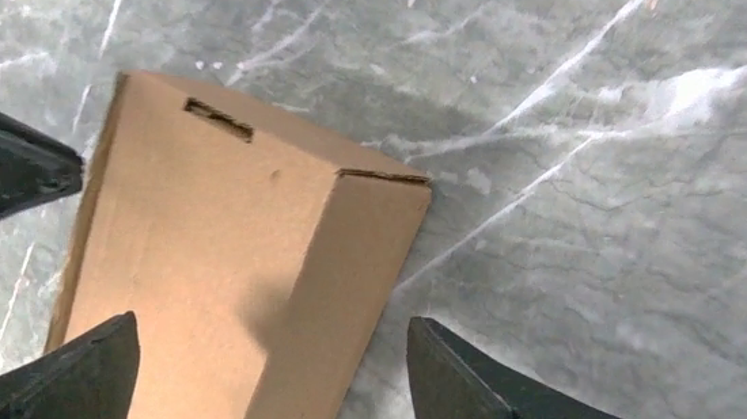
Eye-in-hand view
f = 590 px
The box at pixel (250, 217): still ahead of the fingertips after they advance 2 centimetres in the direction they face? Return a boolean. true
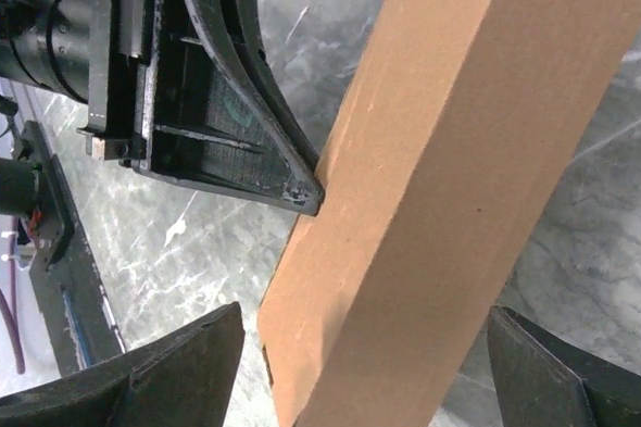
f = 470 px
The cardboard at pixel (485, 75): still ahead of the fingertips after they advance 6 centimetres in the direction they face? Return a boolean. false
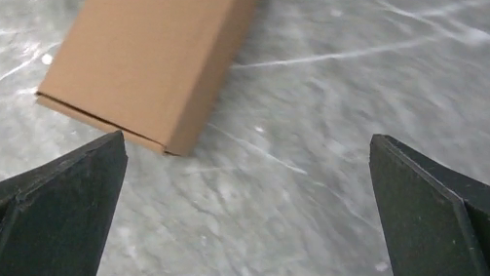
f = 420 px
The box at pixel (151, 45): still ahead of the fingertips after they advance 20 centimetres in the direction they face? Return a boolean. false
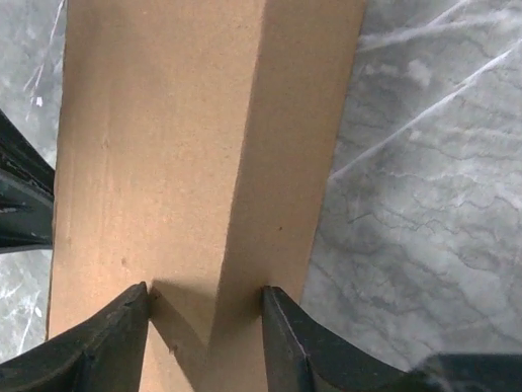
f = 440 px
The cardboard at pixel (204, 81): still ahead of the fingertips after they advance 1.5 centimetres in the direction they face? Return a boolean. true
